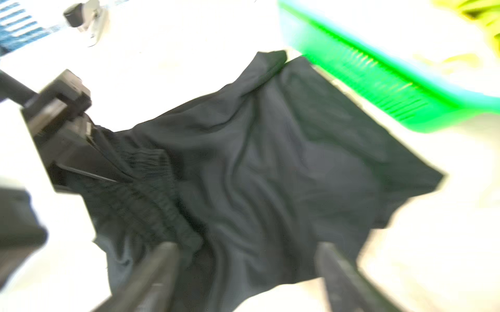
The black fabric at x=290, y=173 lies roughly 6 inches from the fingertips.
The green tray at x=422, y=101 is positioned to the gripper's right.
Along the tool axis, the green tray sits beyond the tool tip by 6 inches.
